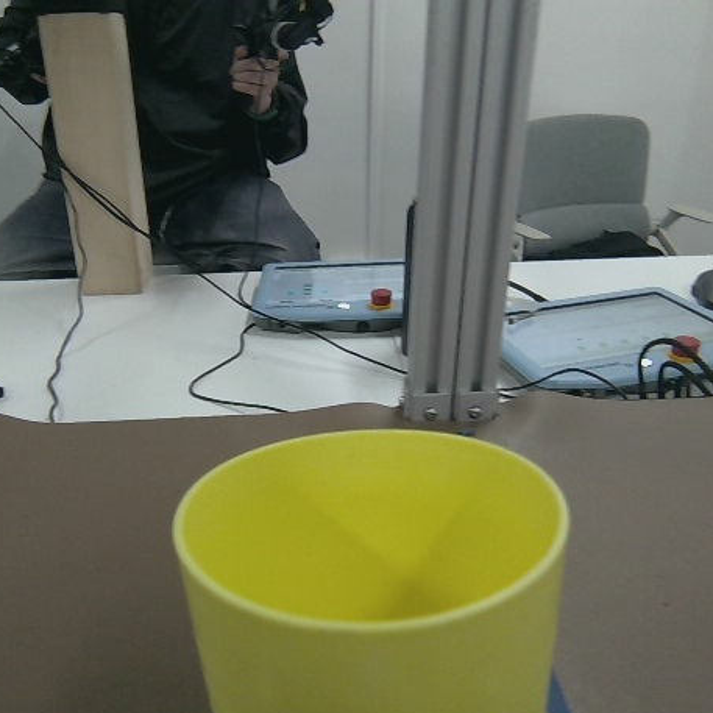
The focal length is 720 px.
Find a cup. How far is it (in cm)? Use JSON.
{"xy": [375, 570], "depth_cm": 16.6}
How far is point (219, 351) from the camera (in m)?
0.87
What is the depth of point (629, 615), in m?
0.36
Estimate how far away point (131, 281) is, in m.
1.05
